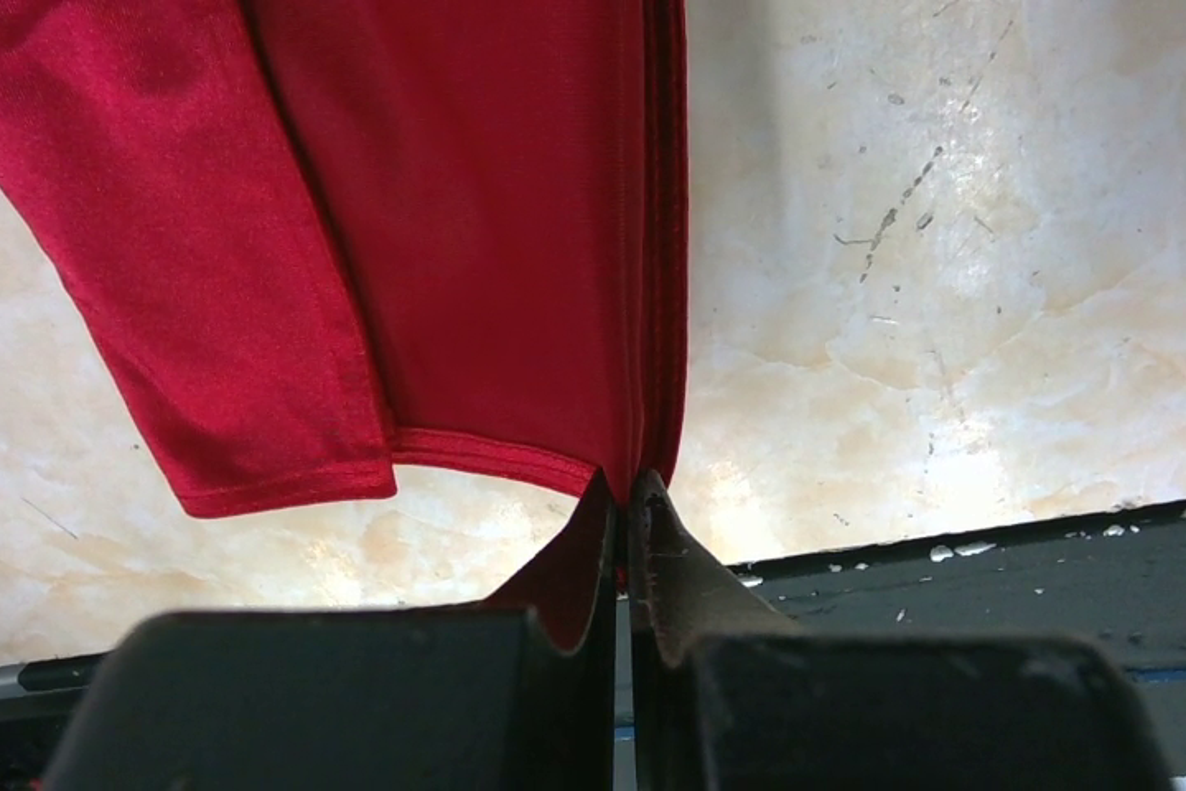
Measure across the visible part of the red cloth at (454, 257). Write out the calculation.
Actual span ≈ 14.8 cm
Edge pixels: (51, 257), (684, 257)
Span in pixels = 684 - 51 = 633 px
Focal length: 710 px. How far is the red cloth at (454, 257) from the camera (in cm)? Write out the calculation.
Distance from the camera = focal length × actual span / span in pixels = 710 × 14.8 / 633 = 16.6 cm
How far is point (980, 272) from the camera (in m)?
0.16
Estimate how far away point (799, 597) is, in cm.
21.6
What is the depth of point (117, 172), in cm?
15.8
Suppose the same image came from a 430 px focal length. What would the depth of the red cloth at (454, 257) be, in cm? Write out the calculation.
Distance from the camera = focal length × actual span / span in pixels = 430 × 14.8 / 633 = 10.1 cm
